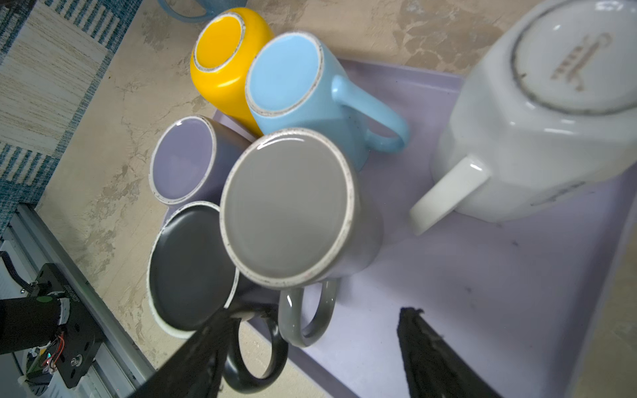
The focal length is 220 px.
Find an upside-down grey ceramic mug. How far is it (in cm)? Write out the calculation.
Pixel: (285, 207)
Opposite edges: (240, 271), (360, 191)
Apparent size = √((360 − 240)² + (271 − 191)²) = 144 px
True size ≈ 6.8 cm
Distance from the camera = focal length × true size / apparent size = 220 × 6.8 / 144 = 10.4 cm
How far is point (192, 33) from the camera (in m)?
0.379
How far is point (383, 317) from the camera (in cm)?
18.3
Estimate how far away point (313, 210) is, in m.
0.106
